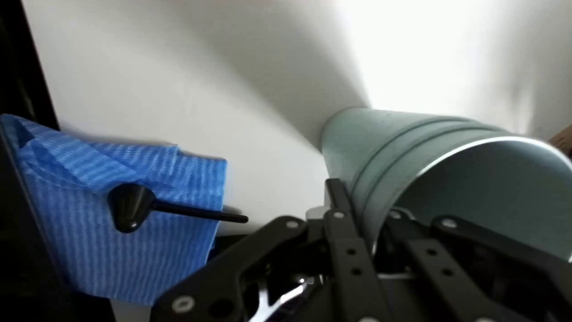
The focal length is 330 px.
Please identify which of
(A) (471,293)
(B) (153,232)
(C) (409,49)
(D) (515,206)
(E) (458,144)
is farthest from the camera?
(B) (153,232)

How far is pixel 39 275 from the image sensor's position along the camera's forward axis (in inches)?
10.14

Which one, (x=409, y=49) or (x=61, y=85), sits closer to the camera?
(x=61, y=85)

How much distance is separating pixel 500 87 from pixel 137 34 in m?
0.294

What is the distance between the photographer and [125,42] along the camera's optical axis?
22.4cm

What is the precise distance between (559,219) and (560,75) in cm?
21.8

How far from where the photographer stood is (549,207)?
0.145m

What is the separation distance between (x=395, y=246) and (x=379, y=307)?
0.040 metres

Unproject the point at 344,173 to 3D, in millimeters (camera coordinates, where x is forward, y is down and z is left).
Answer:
(169, 6, -30)

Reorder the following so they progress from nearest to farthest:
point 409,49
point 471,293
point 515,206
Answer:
point 471,293 → point 515,206 → point 409,49

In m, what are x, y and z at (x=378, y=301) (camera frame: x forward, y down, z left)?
(0.075, 0.032, -0.021)

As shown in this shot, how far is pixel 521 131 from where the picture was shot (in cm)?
31.3

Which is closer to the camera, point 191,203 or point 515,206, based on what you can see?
point 515,206

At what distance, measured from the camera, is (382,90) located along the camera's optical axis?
0.887ft

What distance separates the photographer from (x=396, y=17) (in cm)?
24.6

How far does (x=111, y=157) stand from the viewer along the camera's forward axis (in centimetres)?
24.5

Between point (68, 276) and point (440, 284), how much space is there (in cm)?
30.2

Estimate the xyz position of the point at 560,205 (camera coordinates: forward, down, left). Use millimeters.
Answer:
(142, 19, -118)

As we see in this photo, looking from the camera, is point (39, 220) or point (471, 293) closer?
point (471, 293)

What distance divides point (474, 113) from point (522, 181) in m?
0.160

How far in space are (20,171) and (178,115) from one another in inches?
4.30

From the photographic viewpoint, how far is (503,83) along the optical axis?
0.286 metres

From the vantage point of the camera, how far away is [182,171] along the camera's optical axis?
26.2 centimetres
